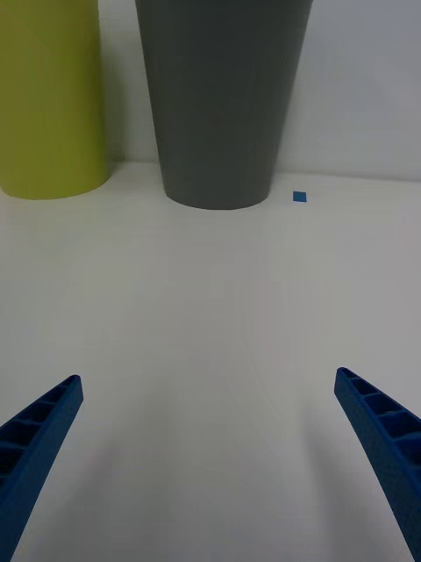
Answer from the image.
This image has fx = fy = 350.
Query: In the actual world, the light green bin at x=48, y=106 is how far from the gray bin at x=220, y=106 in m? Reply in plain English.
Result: Straight-line distance, the light green bin at x=48, y=106 to the gray bin at x=220, y=106: 0.209 m.
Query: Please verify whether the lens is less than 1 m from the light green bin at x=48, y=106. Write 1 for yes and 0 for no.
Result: 1
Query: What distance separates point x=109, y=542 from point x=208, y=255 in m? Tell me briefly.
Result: The 3D distance between point x=109, y=542 and point x=208, y=255 comes to 0.260 m.
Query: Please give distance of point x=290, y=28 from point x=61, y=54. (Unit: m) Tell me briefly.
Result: As the crow flies, point x=290, y=28 to point x=61, y=54 is 0.254 m.
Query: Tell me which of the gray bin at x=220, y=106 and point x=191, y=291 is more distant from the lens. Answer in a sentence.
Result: Of the gray bin at x=220, y=106 and point x=191, y=291, the one farther from the camera is the gray bin at x=220, y=106.
